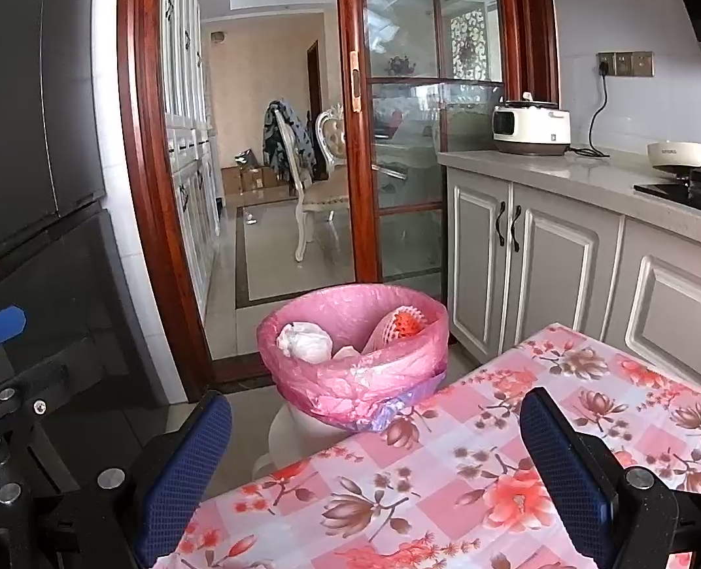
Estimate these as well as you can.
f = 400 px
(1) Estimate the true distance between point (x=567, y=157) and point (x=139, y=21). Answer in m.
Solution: Estimated: 1.480 meters.
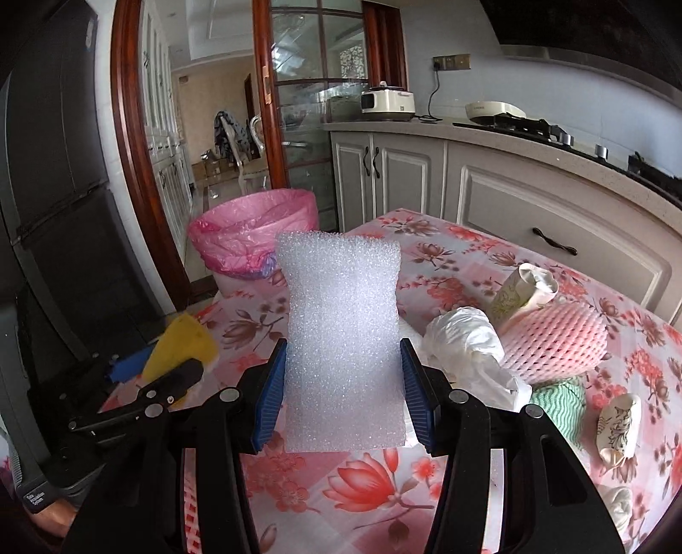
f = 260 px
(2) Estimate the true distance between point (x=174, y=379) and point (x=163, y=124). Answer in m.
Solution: Estimated: 2.672 meters.
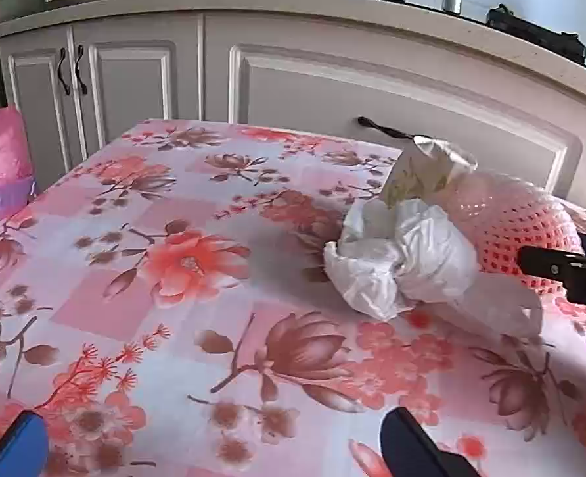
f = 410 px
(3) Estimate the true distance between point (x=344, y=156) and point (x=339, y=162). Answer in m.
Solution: Estimated: 0.026 meters.
